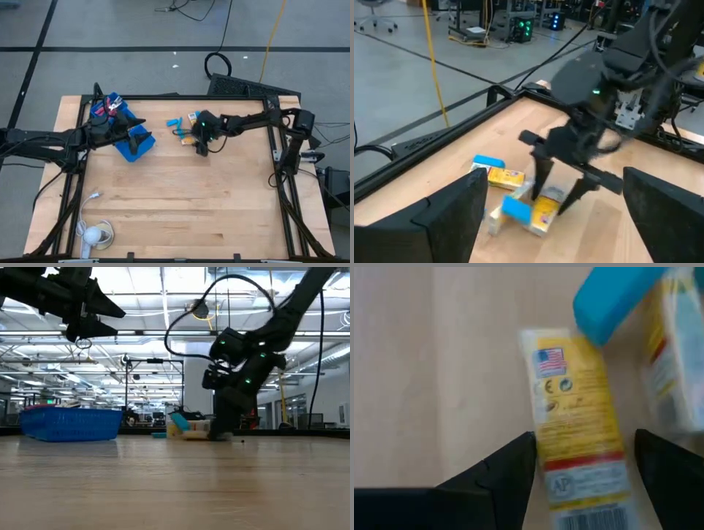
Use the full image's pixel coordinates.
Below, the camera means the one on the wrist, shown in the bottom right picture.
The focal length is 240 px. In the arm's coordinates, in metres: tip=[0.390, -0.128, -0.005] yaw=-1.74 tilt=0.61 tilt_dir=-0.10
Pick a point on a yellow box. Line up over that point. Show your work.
Yellow box: pixel (578, 442)
Going straight down, the gripper lands at: (585, 439)
Error right in the picture: about -0.004 m
Error up in the picture: about -0.003 m
Picture right, in the arm's axes = (cos(yaw), sin(yaw)) = (cos(-1.74), sin(-1.74)) = (-0.168, -0.986)
Picture up, in the arm's axes = (-sin(yaw), cos(yaw)) = (0.986, -0.168)
Move = error right * picture right + error up * picture up = -0.004 * (-0.168, -0.986) + (-0.003) * (0.986, -0.168) = (-0.002, 0.004) m
New position = tip + move = (0.390, -0.128) + (-0.002, 0.004) = (0.388, -0.124) m
Length of the move = sqrt((-0.002)^2 + 0.004^2) = 0.004 m
Lined up before the move (within 0.02 m)? 0.004 < 0.02, so yes
